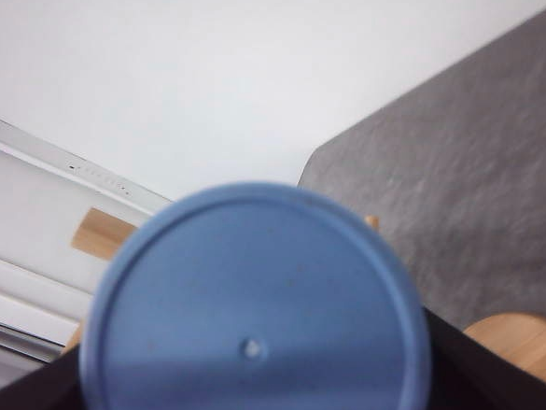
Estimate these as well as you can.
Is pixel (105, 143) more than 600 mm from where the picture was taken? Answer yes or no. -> yes
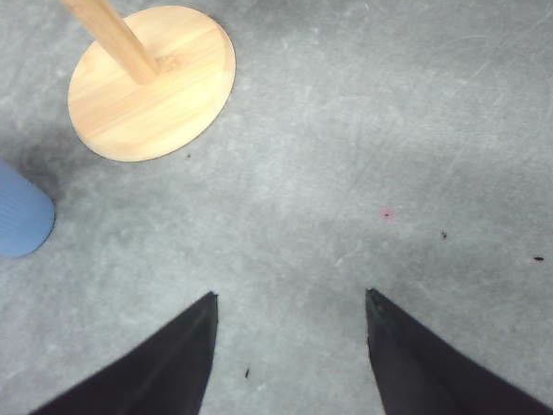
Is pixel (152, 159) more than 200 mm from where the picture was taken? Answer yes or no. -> yes
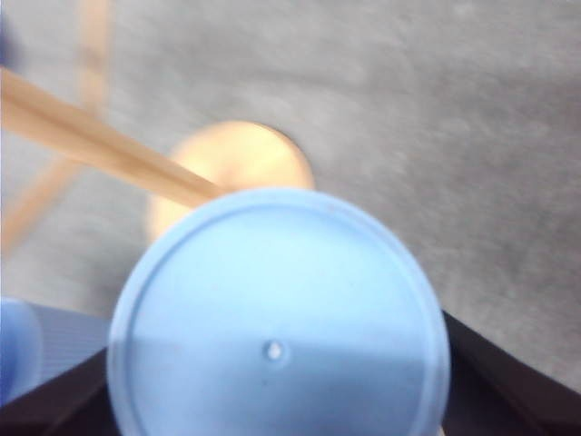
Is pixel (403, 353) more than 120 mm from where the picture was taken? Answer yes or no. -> no
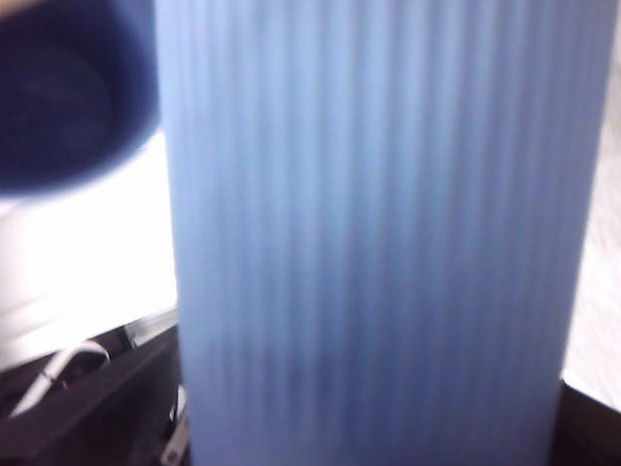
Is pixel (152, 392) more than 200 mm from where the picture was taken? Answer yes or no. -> no
